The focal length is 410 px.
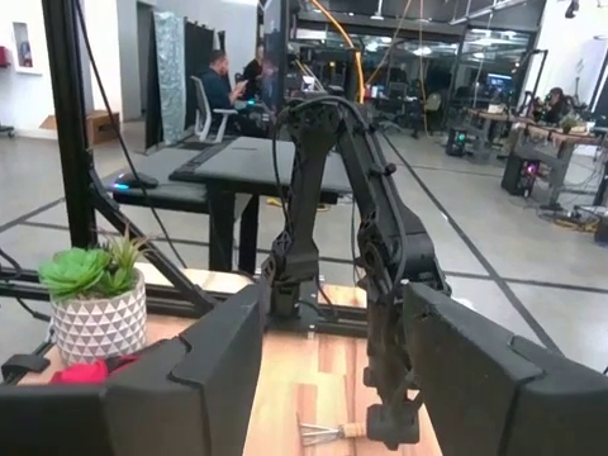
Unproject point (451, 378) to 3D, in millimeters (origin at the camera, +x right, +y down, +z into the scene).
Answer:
(29, 29, 80)

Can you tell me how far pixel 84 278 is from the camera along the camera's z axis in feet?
1.857

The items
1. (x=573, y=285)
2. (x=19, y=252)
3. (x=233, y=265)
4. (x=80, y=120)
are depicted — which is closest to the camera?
(x=80, y=120)

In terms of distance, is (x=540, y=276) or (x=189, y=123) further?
(x=189, y=123)

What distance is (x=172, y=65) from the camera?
495.1 centimetres

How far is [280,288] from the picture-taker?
2.413 ft

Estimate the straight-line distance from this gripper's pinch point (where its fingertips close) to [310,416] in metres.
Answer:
0.523

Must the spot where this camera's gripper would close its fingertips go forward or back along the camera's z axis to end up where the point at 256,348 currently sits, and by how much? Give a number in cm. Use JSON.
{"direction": "back", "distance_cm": 2.1}

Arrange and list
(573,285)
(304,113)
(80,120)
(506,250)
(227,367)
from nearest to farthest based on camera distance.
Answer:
(227,367) < (304,113) < (80,120) < (573,285) < (506,250)

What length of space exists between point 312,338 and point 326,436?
0.208 m

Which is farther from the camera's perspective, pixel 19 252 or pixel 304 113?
pixel 19 252

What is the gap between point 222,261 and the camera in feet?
4.196

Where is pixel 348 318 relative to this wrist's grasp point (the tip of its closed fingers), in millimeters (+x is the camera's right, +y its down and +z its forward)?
(76, 154, 673)

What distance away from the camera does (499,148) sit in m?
6.235

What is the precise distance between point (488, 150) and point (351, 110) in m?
6.381

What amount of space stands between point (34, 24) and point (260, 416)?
5.935m

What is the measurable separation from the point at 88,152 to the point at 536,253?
140.50 inches

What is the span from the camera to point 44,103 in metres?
5.099

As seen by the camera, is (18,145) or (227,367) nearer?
(227,367)

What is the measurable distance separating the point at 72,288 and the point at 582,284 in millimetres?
3354

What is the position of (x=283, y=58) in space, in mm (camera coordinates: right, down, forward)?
(-64, -510, 1234)

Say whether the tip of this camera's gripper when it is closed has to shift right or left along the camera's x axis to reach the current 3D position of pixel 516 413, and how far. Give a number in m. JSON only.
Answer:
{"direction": "right", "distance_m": 0.023}

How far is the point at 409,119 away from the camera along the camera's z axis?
6446mm

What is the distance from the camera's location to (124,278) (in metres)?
0.601

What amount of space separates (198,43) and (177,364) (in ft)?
19.467

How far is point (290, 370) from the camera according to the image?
2.145 feet

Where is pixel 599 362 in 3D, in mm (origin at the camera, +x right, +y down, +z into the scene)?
(1545, 705, 2137)
